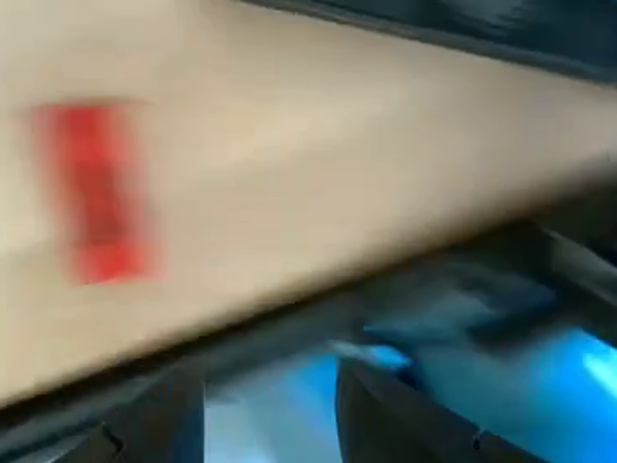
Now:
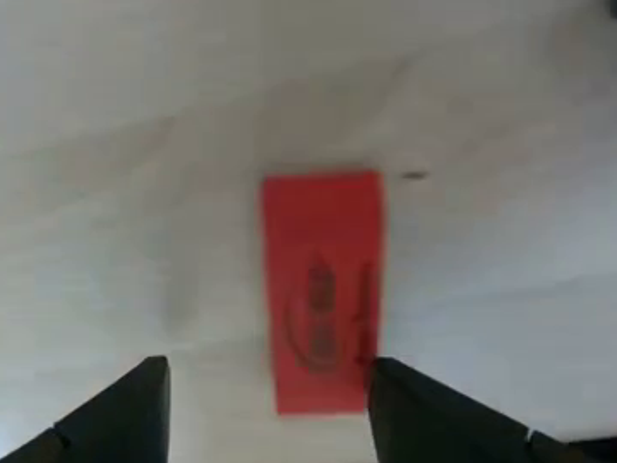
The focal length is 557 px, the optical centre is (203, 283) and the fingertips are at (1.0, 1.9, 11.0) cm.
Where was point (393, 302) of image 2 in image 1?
[156, 188]
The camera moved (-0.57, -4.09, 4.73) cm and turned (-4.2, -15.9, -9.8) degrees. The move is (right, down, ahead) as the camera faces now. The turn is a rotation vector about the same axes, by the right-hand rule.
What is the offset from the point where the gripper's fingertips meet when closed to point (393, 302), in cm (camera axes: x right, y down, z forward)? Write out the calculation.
Match in image 1: (156, 188)
Lens distortion: small
With the camera's turn undone = (156, 188) rotated by (4.2, 15.9, 9.8) degrees = (333, 150)
Parallax in y = 150 - 302 = -152 px
Pixels from centre = 150 - 283 = -133 px
Depth = (focal length × move down - pixels from centre × move ahead) / parallax = (557 × (-4.09) - (-133) × 4.73) / (-152) = (-2278.13 - (-629.09)) / (-152) = -1649.04 / (-152) = 10.8 cm
Right of the camera = (x - centre x) × depth / focal length = (393 - 203) × 10.8 / 557 = 3.7 cm
Down from the camera = (y - centre y) × depth / focal length = (302 - 283) × 10.8 / 557 = 0.4 cm
From the fingertips = (right, down, depth) - fingertips = (3.7, 0.4, 10.8) - (1.0, 1.9, 11.0) = (2.7, -1.5, -0.2) cm
Between the fingers? maybe
